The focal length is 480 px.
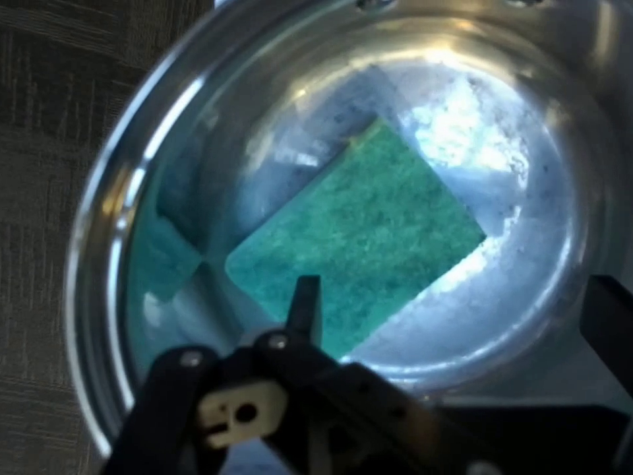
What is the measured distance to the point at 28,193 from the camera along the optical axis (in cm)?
82.9

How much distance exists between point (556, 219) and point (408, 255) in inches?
2.57

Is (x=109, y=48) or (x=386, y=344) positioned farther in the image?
(x=109, y=48)

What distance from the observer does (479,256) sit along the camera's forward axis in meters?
0.205

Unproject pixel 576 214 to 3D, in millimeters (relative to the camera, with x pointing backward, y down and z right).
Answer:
(-190, -9, 107)

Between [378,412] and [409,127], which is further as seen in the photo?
[409,127]

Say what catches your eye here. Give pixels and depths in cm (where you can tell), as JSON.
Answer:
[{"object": "sponge", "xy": [368, 231], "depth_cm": 18.9}, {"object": "pot", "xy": [82, 264]}]

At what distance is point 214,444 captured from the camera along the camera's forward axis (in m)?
0.112

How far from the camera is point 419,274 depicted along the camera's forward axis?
0.635ft

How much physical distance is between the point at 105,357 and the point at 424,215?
0.402 ft

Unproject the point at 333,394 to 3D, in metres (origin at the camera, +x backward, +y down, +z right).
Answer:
(-0.089, 0.029, 0.003)

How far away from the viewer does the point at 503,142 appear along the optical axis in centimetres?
18.8

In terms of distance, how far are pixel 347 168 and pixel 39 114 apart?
2.521ft

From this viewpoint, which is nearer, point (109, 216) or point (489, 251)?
point (109, 216)

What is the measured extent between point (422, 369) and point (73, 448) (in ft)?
3.218

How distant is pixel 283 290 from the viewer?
195 mm

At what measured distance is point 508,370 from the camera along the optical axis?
8.23 inches

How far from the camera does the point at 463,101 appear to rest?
184mm
